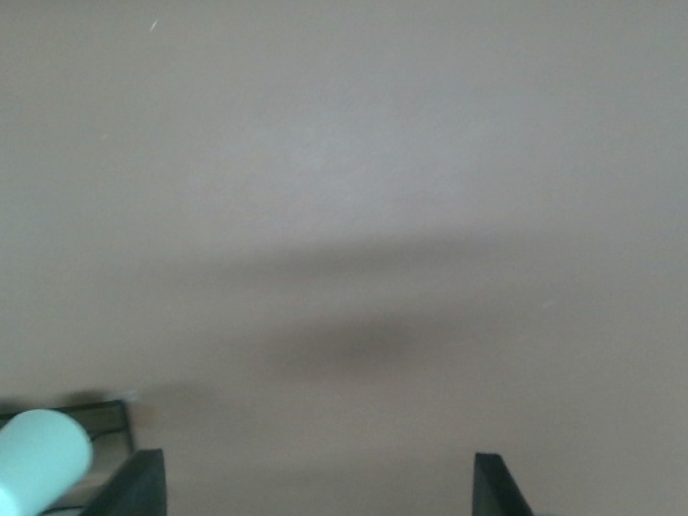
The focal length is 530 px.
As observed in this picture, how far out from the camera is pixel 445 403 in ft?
1.706

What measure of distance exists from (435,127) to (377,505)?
0.386 meters

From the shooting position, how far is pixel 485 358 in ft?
1.687

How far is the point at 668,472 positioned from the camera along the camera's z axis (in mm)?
524

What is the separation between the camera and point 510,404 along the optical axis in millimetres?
519

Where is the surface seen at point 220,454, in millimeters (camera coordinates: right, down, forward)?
(-125, 201, 530)

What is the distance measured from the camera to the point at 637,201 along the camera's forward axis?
0.495 metres

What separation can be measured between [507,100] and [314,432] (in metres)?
0.374

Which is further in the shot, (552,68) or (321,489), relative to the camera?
(321,489)

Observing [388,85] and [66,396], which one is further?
[66,396]

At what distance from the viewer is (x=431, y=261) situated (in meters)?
0.505

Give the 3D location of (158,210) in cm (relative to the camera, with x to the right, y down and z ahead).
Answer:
(-17.6, -4.5, 50.4)

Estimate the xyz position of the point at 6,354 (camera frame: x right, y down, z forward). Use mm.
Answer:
(-336, 96, 523)

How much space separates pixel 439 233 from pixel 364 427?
0.688 ft

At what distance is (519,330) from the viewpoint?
0.511m

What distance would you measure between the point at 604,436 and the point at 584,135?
0.305m

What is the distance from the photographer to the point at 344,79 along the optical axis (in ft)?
1.601

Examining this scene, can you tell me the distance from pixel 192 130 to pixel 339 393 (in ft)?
0.954

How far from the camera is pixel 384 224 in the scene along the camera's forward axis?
0.502 metres

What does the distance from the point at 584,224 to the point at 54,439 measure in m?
0.503
